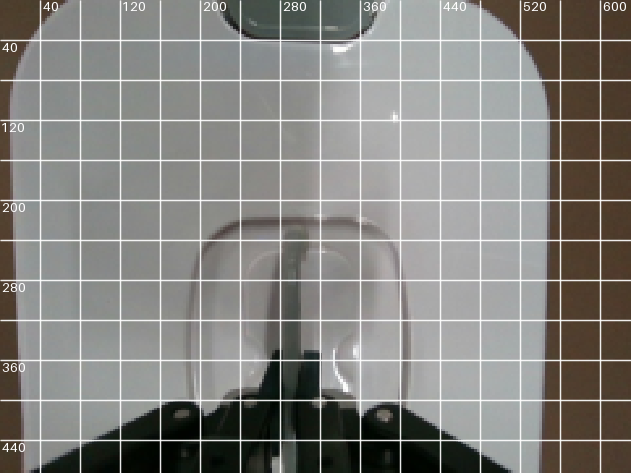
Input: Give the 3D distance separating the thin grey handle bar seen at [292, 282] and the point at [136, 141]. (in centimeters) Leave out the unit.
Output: 9.3
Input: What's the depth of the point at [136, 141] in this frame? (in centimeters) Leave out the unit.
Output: 17.1
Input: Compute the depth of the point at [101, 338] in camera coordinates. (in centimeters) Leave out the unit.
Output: 17.3
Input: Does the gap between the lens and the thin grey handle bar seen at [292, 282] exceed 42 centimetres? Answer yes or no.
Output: no
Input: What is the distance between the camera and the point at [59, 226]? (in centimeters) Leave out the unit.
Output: 17.1
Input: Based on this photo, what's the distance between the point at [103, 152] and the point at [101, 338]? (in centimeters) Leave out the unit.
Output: 8.3
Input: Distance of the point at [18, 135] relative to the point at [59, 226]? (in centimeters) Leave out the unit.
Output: 4.4
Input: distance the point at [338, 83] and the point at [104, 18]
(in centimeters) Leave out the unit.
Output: 10.6
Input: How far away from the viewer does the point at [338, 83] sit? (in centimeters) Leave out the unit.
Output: 17.4
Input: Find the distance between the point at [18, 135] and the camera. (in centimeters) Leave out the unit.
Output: 17.3
